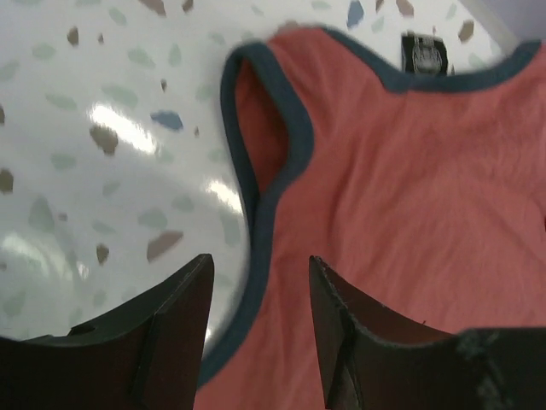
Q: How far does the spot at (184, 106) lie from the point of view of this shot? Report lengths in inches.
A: ~8.3 inches.
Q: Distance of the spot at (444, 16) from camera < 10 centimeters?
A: No.
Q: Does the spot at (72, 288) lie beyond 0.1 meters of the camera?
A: Yes.
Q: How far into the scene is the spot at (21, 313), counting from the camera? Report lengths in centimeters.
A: ~19.4 centimeters.
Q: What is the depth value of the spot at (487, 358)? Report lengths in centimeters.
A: ~3.2 centimeters.
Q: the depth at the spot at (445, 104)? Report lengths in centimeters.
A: ~26.7 centimeters.
